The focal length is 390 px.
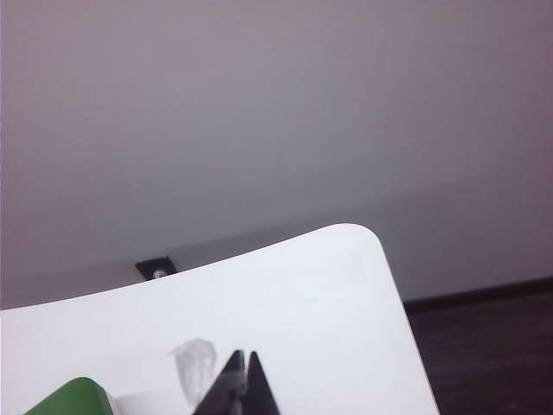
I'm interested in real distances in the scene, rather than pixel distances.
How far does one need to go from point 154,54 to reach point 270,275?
0.431m

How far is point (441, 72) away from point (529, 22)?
0.152 m

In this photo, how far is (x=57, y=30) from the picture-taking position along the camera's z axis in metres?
0.627

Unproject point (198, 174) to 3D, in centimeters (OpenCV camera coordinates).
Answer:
(-17.1, -6.6, 80.6)

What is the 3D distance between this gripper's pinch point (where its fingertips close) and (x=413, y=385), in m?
0.285

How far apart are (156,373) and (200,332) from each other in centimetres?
5.7

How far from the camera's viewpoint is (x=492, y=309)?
1.221 metres

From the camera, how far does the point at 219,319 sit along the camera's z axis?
436 mm

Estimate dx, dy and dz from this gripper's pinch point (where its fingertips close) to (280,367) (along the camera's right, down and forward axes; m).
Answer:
(0.008, 0.116, 0.277)

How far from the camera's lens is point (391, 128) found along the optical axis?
0.751m

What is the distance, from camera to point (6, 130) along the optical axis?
0.738 meters

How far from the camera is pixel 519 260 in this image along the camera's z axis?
1011 millimetres

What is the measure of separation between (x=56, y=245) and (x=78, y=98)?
40.7 cm

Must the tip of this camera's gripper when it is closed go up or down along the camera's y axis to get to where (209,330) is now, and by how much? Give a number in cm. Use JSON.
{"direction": "down", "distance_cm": 9.8}

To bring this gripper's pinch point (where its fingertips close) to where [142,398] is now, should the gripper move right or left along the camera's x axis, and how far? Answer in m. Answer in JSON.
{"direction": "left", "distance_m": 0.128}

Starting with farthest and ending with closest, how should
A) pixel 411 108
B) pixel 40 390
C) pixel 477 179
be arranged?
1. pixel 477 179
2. pixel 411 108
3. pixel 40 390

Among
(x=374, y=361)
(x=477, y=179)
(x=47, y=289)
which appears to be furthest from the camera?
(x=47, y=289)

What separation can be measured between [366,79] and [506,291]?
88.0 cm

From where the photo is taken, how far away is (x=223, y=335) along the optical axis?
1.371ft

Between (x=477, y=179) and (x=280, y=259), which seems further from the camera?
(x=477, y=179)

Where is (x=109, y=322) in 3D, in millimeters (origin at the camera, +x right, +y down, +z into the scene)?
(-208, 141, 477)

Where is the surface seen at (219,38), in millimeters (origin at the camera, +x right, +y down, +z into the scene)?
(-101, -272, 640)

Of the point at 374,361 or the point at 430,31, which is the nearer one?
the point at 374,361

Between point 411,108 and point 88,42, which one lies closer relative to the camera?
point 88,42

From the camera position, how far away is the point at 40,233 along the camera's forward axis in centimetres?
90.6

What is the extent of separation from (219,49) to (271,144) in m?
0.198

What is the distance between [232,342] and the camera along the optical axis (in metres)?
0.408
